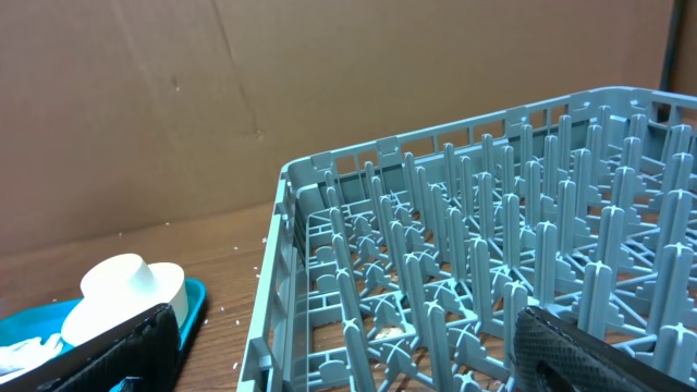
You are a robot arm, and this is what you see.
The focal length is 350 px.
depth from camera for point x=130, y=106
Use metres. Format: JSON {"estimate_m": 0.570}
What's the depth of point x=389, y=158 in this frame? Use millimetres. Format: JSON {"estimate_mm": 497}
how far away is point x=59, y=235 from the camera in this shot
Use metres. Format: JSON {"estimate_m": 0.678}
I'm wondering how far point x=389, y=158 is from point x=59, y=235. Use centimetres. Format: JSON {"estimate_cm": 65.6}
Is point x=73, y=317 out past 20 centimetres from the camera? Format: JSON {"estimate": true}
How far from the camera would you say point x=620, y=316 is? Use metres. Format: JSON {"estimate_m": 0.267}
